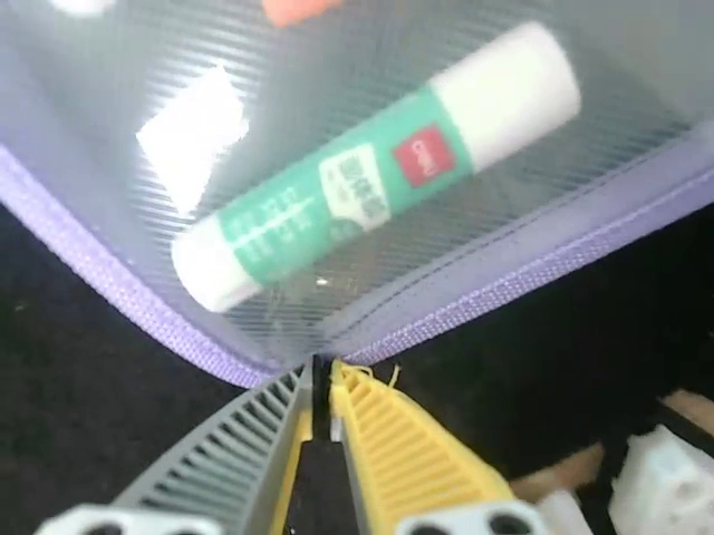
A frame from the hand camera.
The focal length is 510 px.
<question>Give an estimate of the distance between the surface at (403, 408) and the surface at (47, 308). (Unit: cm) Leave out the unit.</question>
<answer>10.7</answer>
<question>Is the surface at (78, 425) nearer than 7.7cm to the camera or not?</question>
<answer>no</answer>
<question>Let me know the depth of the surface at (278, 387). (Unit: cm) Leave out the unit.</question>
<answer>13.0</answer>
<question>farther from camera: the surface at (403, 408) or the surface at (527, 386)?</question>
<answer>surface at (527, 386)</answer>
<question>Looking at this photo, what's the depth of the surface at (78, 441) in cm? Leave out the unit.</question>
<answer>17.0</answer>
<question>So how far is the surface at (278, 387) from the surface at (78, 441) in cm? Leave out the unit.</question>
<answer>8.7</answer>
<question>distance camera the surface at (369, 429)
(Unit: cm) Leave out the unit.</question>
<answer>11.8</answer>
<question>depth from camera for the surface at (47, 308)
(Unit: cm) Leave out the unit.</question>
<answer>15.0</answer>
